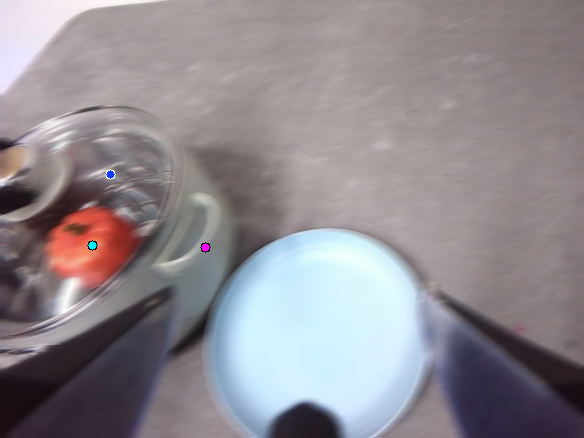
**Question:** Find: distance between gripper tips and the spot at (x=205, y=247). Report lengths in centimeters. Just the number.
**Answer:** 20

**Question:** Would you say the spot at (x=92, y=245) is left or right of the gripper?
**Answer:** left

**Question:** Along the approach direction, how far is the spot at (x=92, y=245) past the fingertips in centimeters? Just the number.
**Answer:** 23

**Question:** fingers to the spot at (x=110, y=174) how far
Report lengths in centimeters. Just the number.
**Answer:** 39

